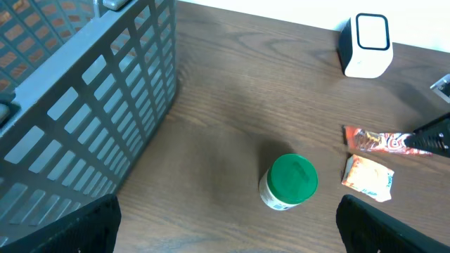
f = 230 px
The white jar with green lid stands 8.5 centimetres high.
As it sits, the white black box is 8.3 centimetres tall.
